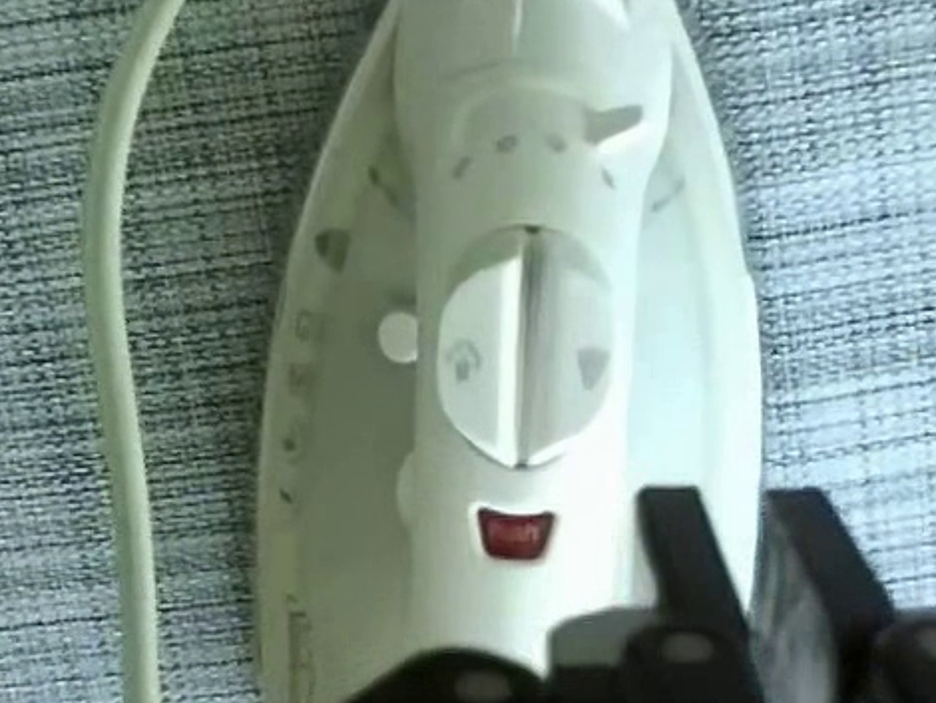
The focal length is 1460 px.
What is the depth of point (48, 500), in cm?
35.8
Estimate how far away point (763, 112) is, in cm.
32.9
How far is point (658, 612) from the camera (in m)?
0.141
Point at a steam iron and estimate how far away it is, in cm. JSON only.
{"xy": [516, 325], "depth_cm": 21.1}
